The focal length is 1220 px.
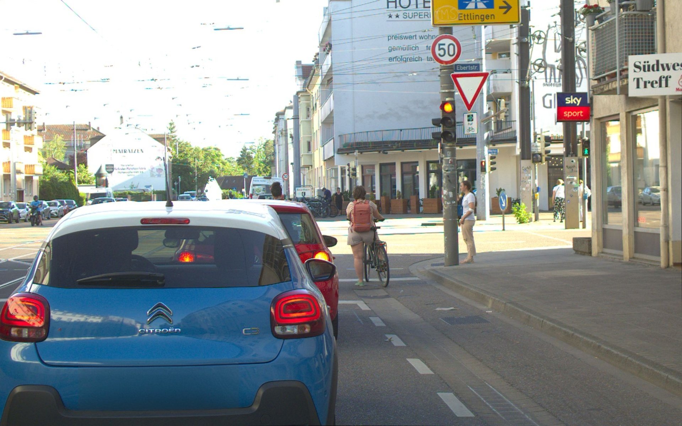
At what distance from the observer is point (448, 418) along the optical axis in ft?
27.7

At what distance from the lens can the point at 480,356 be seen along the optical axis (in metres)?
11.4

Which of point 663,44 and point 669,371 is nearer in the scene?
point 669,371

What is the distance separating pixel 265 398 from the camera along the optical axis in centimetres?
558

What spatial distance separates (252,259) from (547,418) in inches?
134

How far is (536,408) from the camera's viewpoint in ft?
28.7

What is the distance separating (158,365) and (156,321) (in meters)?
0.21

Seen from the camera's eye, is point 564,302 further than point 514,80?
No

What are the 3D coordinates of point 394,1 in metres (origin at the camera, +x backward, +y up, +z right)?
(-73.90, 12.53, 3.39)

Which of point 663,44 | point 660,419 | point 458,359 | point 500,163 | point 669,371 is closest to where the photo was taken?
point 660,419

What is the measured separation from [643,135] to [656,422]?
13619mm

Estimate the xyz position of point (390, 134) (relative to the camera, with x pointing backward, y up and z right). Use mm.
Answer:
(-73983, 4476, 3182)

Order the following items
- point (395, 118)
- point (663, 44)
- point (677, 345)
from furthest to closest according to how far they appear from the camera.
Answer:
1. point (395, 118)
2. point (663, 44)
3. point (677, 345)

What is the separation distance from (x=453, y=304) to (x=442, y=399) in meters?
7.63

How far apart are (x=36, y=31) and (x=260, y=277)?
65.3 meters

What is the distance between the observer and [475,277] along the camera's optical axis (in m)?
19.5

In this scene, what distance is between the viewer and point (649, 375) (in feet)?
31.6

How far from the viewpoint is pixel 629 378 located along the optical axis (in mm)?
9873

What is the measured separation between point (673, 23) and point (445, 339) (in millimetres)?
8201

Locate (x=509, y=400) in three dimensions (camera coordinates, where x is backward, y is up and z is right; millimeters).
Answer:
(-9125, -1432, 1277)

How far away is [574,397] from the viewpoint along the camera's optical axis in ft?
30.2

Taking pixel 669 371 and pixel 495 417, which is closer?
pixel 495 417

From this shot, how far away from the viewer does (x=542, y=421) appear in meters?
8.34
